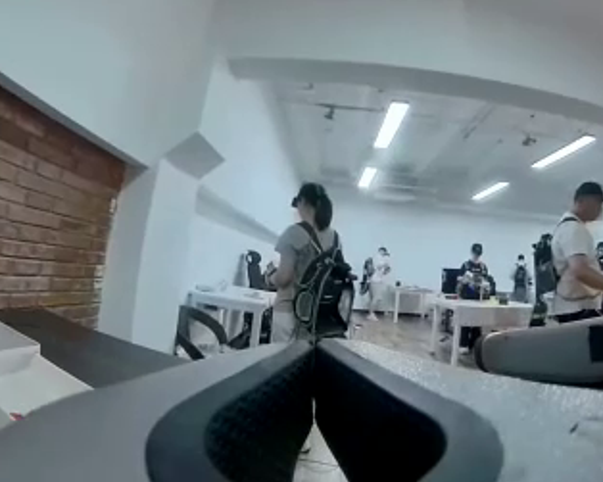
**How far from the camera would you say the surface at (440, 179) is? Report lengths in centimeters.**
About 495.7cm.

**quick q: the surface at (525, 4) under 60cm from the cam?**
No.

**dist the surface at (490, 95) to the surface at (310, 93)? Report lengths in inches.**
About 90.1in.

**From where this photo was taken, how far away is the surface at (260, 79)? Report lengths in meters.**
About 1.615m.

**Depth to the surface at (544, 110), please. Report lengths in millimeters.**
About 1416mm.

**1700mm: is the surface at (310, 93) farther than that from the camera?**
Yes.

